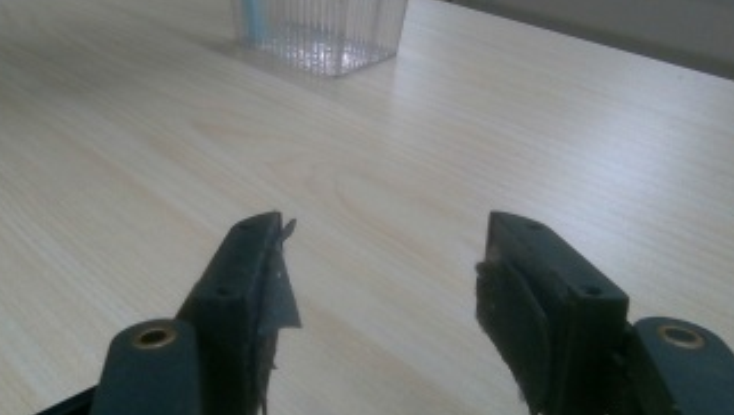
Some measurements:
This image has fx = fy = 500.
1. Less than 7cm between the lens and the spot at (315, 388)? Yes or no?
No
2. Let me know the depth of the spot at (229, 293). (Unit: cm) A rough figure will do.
7cm
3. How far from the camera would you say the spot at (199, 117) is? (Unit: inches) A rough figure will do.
11in
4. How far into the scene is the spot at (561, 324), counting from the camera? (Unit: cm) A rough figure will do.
7cm
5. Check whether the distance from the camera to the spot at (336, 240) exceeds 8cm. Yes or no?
Yes
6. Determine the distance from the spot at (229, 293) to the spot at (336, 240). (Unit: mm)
133mm
